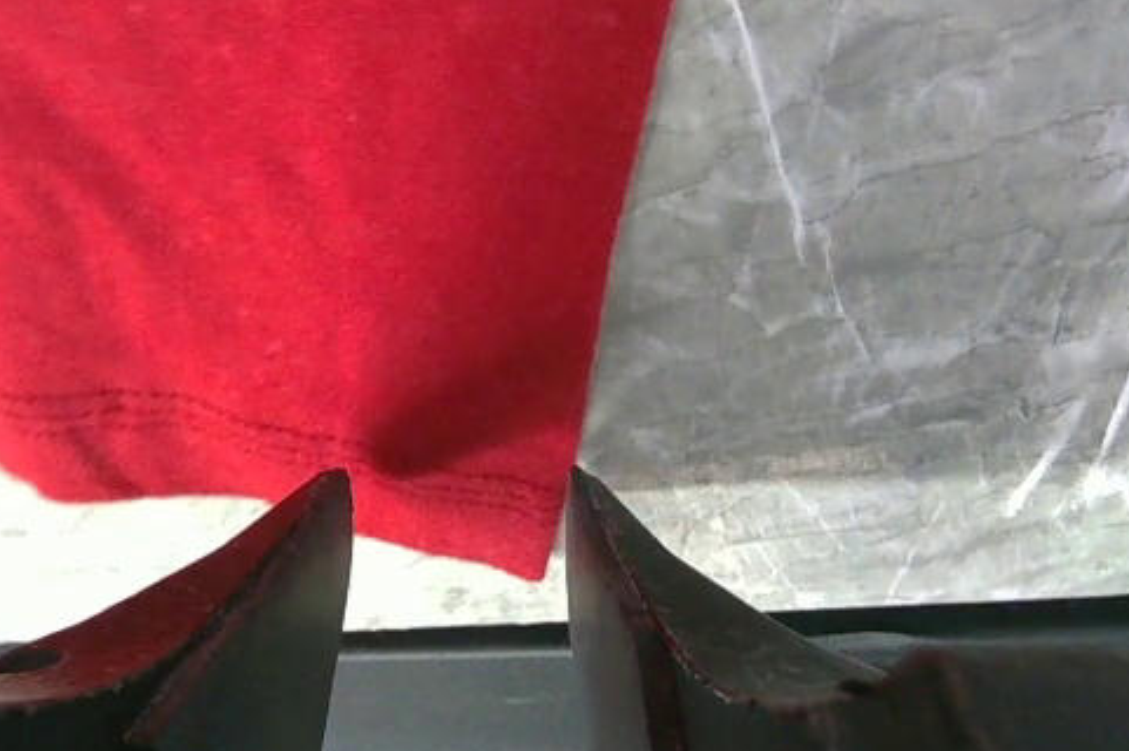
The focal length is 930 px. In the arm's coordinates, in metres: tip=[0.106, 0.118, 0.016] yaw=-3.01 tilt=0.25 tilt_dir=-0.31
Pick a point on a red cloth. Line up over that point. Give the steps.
Red cloth: pixel (170, 158)
Going straight down, the gripper lands at: (465, 468)
Gap right in the image ≈ -0.039 m
Gap up in the image ≈ 0.053 m
Image right, in the arm's axes = (cos(yaw), sin(yaw)) = (cos(-3.01), sin(-3.01)) = (-0.991, -0.131)
Image up, in the arm's axes = (-sin(yaw), cos(yaw)) = (0.131, -0.991)
Move = gap right · image right + gap up · image up = -0.039 · (-0.991, -0.131) + 0.053 · (0.131, -0.991) = (0.046, -0.047) m
Goal = tip + move = (0.106, 0.118) + (0.046, -0.047) = (0.152, 0.071) m
Length of the move = √(0.046² + (-0.047)²) = 0.066 m
Lined up before the move (within 0.02 m)? 0.066 ≥ 0.02, so no
